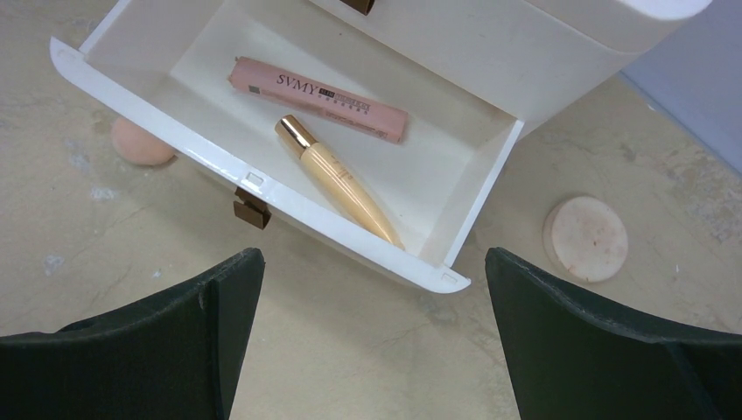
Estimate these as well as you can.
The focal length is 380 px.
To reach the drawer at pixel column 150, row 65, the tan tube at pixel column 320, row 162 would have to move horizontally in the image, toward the left.
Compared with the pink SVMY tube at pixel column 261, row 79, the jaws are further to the right in the image.
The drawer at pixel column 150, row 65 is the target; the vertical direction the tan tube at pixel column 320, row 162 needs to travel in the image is up.
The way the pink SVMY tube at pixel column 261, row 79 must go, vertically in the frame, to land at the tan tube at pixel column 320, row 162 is down.
